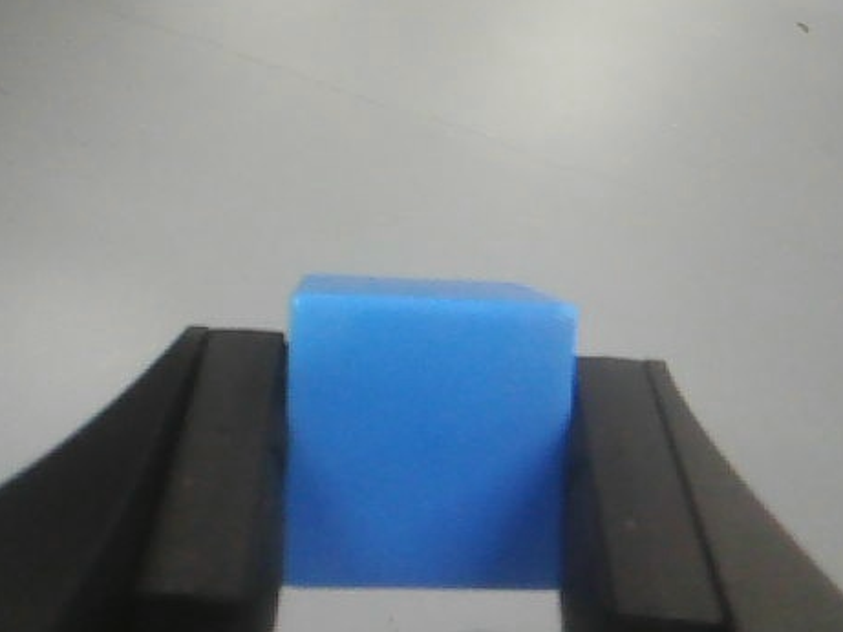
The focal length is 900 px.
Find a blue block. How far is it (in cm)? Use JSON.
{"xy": [434, 384], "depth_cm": 10.7}
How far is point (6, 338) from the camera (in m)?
1.120
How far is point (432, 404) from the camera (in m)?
0.107
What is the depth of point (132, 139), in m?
1.378
